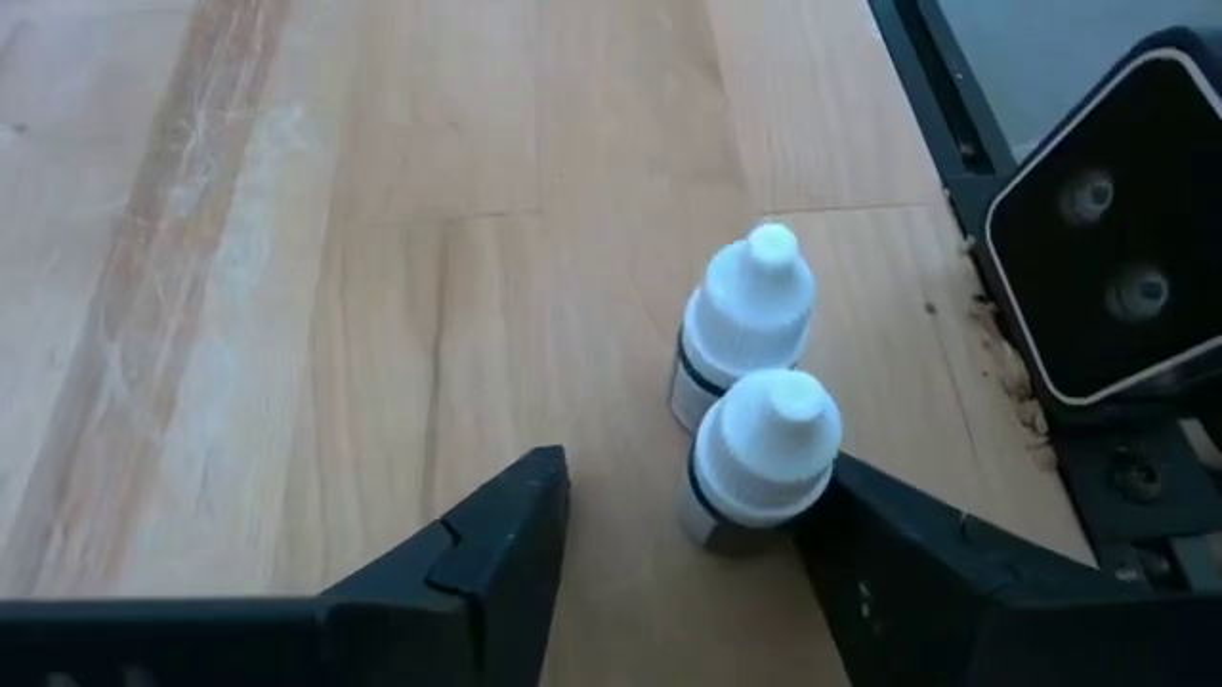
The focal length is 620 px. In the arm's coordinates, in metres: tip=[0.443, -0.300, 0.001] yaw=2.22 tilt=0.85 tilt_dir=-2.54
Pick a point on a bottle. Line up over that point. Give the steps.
Bottle: at (766, 447)
Going straight down, the gripper lands at: (673, 458)
Gap right in the image ~ 0.005 m
Gap up in the image ~ -0.013 m
Image right, in the arm's axes = (cos(yaw), sin(yaw)) = (cos(2.22), sin(2.22)) = (-0.605, 0.797)
Image up, in the arm's axes = (-sin(yaw), cos(yaw)) = (-0.797, -0.605)
Move = gap right * image right + gap up * image up = 0.005 * (-0.605, 0.797) + (-0.013) * (-0.797, -0.605) = (0.007, 0.012) m
New position = tip + move = (0.443, -0.300) + (0.007, 0.012) = (0.450, -0.288) m
Length of the move = sqrt(0.007**2 + 0.012**2) = 0.014 m
Already lined up (within 0.02 m)? 0.014 < 0.02, so yes
